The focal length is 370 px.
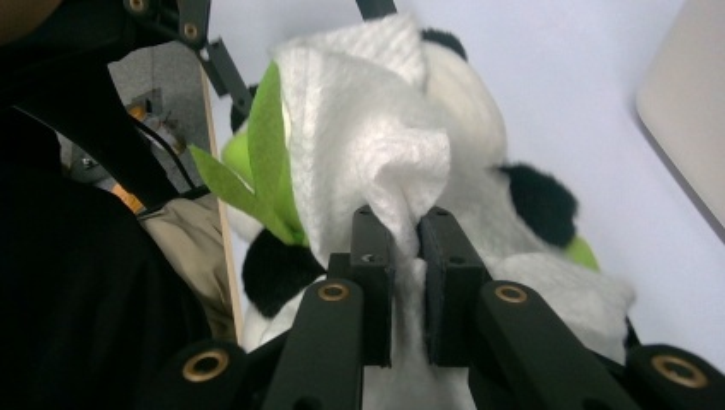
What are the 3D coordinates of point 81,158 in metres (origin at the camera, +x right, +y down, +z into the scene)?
(-0.962, -0.162, 1.261)

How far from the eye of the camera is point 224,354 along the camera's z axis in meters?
0.057

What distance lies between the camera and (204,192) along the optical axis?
1.612ft

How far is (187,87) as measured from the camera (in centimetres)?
135.9

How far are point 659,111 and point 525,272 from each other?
186mm

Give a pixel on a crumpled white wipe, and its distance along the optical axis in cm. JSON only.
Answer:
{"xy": [359, 128], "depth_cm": 11.2}

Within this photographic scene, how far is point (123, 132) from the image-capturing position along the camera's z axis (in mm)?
462

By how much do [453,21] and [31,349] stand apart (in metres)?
0.405

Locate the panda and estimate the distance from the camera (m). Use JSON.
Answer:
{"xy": [530, 205], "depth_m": 0.229}

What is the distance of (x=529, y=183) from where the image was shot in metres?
0.236

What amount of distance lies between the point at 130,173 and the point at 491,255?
1.756 ft

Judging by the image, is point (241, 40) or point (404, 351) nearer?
point (404, 351)

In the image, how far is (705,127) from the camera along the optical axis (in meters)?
0.189

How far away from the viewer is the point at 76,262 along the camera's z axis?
0.301 m

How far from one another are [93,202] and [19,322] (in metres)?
0.125

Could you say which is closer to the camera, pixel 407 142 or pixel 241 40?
pixel 407 142

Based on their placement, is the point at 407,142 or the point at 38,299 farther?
the point at 38,299

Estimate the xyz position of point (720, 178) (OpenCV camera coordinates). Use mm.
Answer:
(183, -14, 189)

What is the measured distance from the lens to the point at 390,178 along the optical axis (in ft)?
0.318
